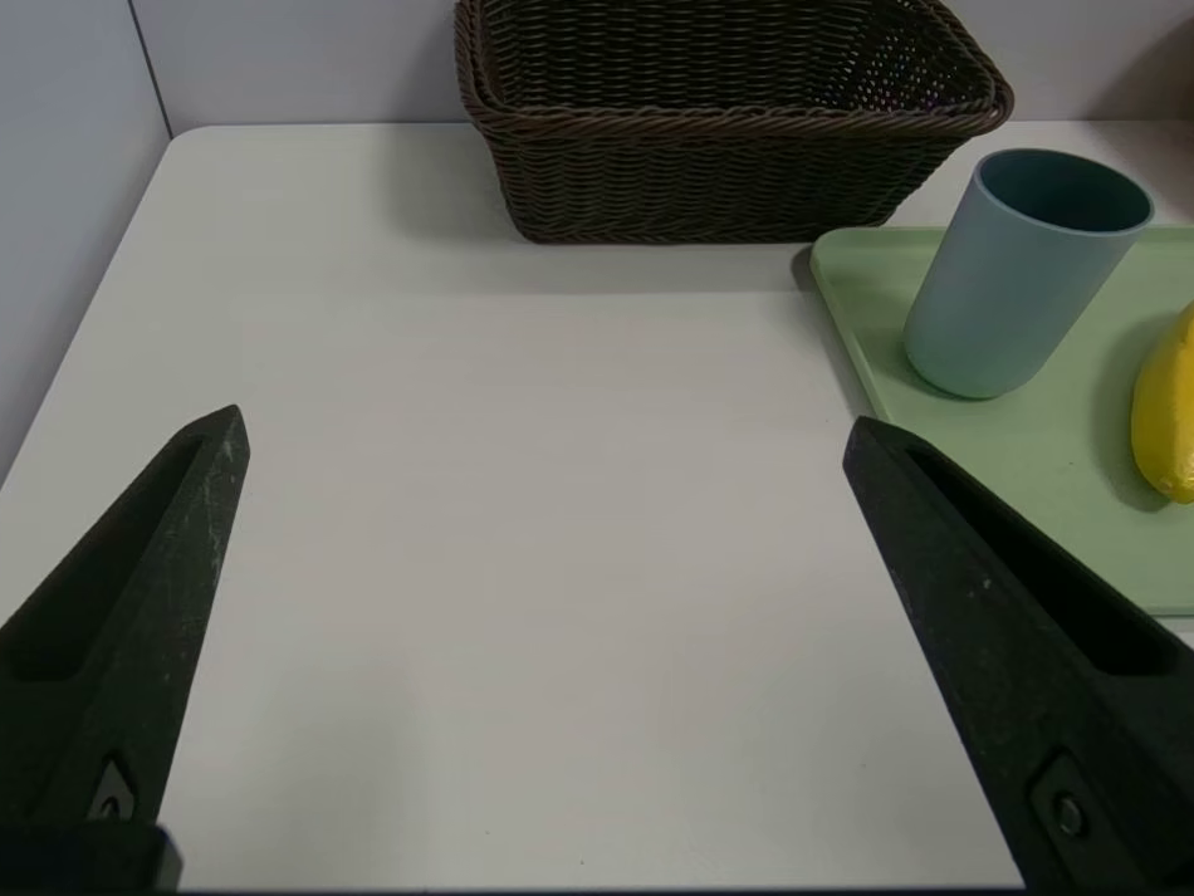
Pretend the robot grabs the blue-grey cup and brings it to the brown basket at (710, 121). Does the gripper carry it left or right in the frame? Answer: left
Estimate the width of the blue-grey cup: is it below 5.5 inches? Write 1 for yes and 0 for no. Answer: 1
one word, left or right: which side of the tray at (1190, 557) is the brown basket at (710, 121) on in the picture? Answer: left
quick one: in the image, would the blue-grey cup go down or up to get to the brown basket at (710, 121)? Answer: up
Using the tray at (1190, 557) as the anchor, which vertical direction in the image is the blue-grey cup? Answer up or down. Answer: up
